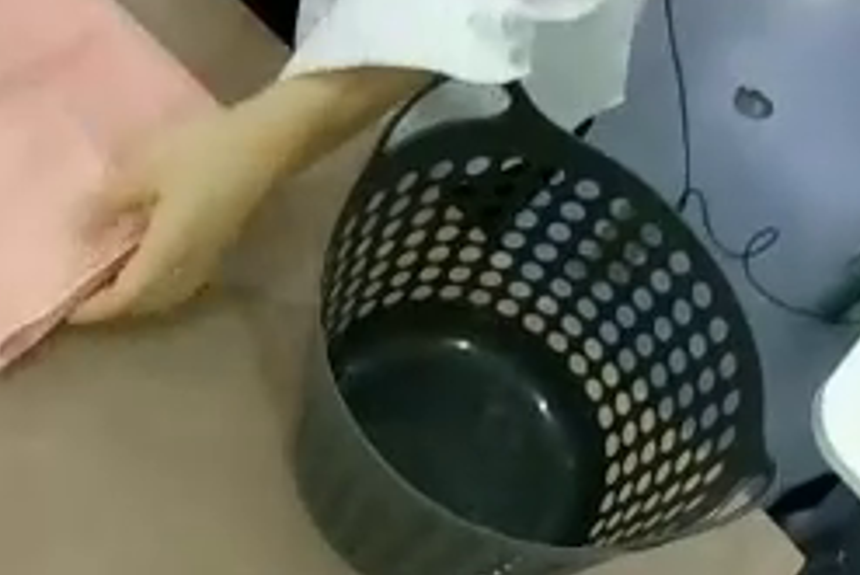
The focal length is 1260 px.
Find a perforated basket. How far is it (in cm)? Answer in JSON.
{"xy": [534, 378], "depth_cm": 83.3}
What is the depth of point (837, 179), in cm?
225.4
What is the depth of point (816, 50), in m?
2.39
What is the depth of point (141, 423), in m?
0.75
